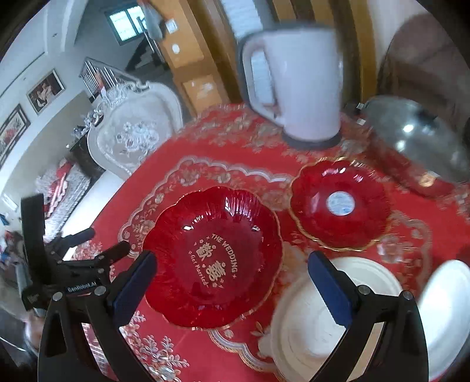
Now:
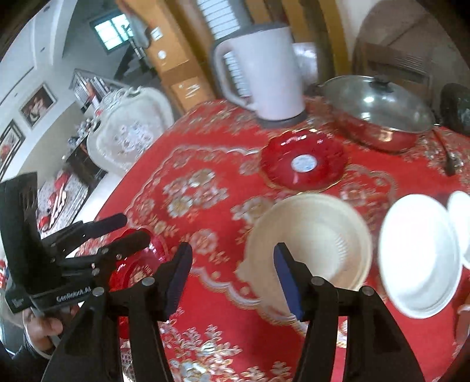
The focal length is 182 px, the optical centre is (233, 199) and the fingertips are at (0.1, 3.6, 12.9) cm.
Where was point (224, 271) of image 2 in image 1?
[240, 330]
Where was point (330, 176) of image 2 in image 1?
[369, 225]
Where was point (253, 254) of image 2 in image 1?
[279, 325]
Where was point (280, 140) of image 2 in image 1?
[314, 170]
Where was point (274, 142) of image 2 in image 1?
[308, 172]
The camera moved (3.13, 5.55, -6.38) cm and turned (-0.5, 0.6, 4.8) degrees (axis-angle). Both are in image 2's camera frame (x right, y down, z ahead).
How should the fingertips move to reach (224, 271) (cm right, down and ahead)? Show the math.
Match in image 1: (240, 330)
Lens distortion: too large to triangulate
Depth by eye ~ 24.4 cm
Right of the camera ~ -1.2 cm
Down from the camera ~ 10.2 cm
From the fingertips = (right, down, depth) - fingertips = (-1.2, 10.2, 24.4) - (0.1, 3.6, 12.9) = (-1.3, 6.6, 11.5) cm
Between the fingers? no
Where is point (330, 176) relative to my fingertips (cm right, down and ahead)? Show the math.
Match in image 1: (369, 225)
Lens distortion: too large to triangulate
Depth by eye ~ 27.0 cm
Right of the camera ~ 16.2 cm
Down from the camera ~ -3.9 cm
From the fingertips = (right, down, depth) - fingertips = (16.2, -3.9, 27.0) - (0.1, 3.6, 12.9) = (16.1, -7.5, 14.1) cm
Between the fingers? no
